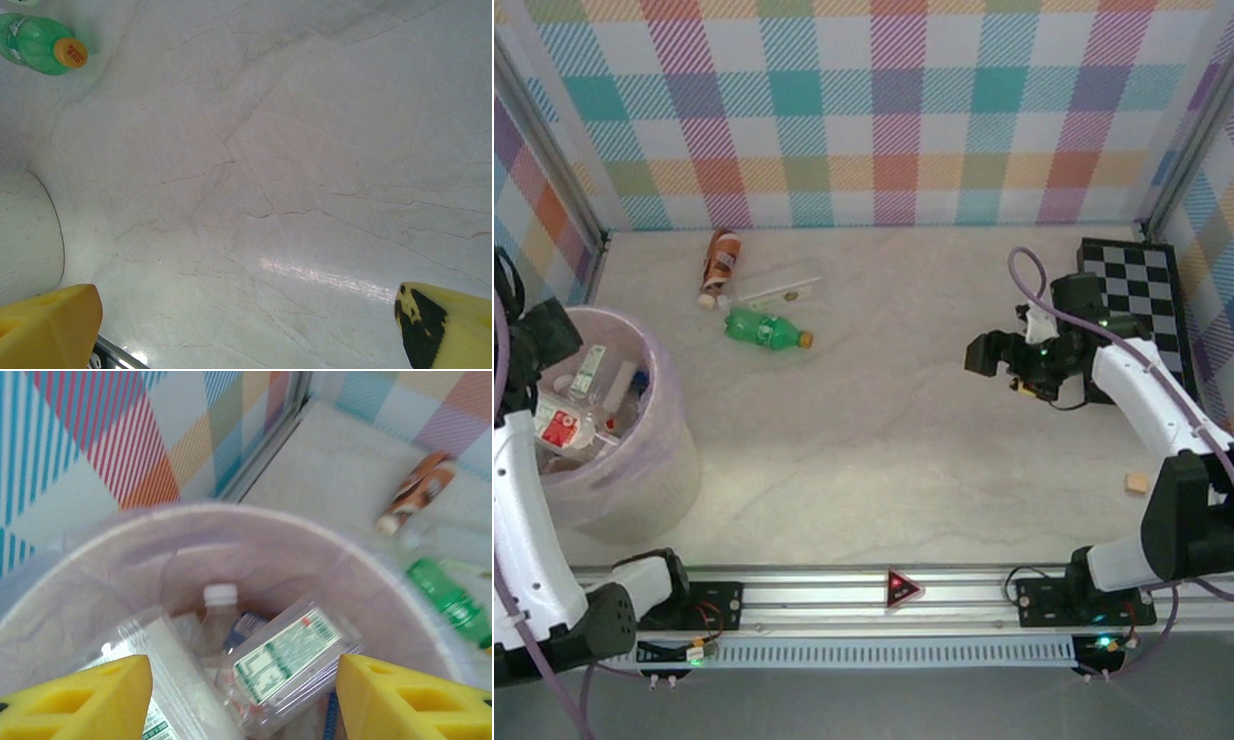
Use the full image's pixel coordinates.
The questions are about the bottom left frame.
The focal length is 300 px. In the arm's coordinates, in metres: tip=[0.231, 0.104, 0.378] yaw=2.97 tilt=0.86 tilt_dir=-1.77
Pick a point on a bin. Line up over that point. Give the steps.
Bin: at (231, 512)
Spot straight below the gripper: (236, 677)
Error right in the image ≈ -0.005 m
Error up in the image ≈ 0.099 m
Image right, in the arm's axes = (cos(yaw), sin(yaw)) = (cos(2.97), sin(2.97)) = (-0.985, 0.171)
Image up, in the arm's axes = (-sin(yaw), cos(yaw)) = (-0.171, -0.985)
Move = error right × image right + error up × image up = -0.005 × (-0.985, 0.171) + 0.099 × (-0.171, -0.985) = (-0.012, -0.098) m
New position = tip + move = (0.231, 0.104) + (-0.012, -0.098) = (0.219, 0.006) m
Length of the move = √((-0.012)² + (-0.098)²) = 0.099 m
Lined up already (within 0.02 m)? 0.099 ≥ 0.02, so no
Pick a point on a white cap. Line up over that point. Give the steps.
White cap: at (217, 602)
Spot straight below the gripper: (236, 677)
Error right in the image ≈ -0.017 m
Error up in the image ≈ 0.069 m
Image right, in the arm's axes = (cos(yaw), sin(yaw)) = (cos(2.97), sin(2.97)) = (-0.985, 0.171)
Image up, in the arm's axes = (-sin(yaw), cos(yaw)) = (-0.171, -0.985)
Move = error right × image right + error up × image up = -0.017 × (-0.985, 0.171) + 0.069 × (-0.171, -0.985) = (0.005, -0.071) m
New position = tip + move = (0.231, 0.104) + (0.005, -0.071) = (0.236, 0.033) m
Length of the move = √(0.005² + (-0.071)²) = 0.071 m
Lined up already (within 0.02 m)? 0.071 ≥ 0.02, so no
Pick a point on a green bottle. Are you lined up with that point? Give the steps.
Green bottle: at (450, 602)
Spot straight below the gripper: (236, 677)
Error right in the image ≈ 0.297 m
Error up in the image ≈ 0.097 m
Image right, in the arm's axes = (cos(yaw), sin(yaw)) = (cos(2.97), sin(2.97)) = (-0.985, 0.171)
Image up, in the arm's axes = (-sin(yaw), cos(yaw)) = (-0.171, -0.985)
Move = error right × image right + error up × image up = 0.297 × (-0.985, 0.171) + 0.097 × (-0.171, -0.985) = (-0.309, -0.045) m
New position = tip + move = (0.231, 0.104) + (-0.309, -0.045) = (-0.078, 0.059) m
Length of the move = √((-0.309)² + (-0.045)²) = 0.312 m
Lined up (within 0.02 m)? 0.312 ≥ 0.02, so no
